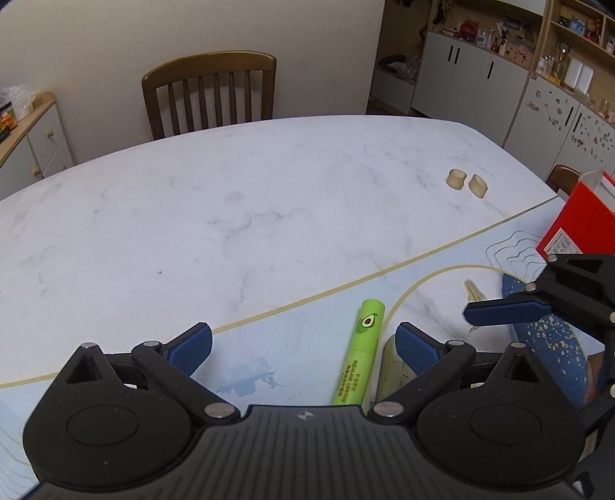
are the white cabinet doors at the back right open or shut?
shut
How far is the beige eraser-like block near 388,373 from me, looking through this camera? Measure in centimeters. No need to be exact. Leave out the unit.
16
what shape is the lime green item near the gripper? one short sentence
It's a slim, straight stick with a rounded end.
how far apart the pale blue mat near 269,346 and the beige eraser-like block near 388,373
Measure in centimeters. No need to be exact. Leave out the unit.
8
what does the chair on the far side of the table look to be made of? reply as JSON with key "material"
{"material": "wood"}
